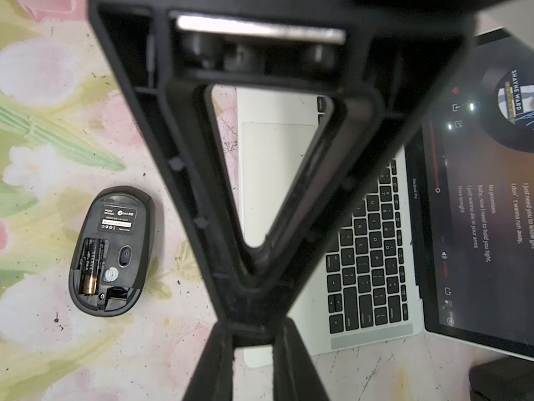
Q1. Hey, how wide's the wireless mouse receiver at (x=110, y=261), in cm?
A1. 5.9 cm

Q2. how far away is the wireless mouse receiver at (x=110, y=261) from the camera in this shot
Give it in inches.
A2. 10.0 in

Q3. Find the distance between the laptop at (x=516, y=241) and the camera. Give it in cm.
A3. 30.4 cm

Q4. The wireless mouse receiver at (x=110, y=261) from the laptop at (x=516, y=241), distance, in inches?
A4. 14.8 in

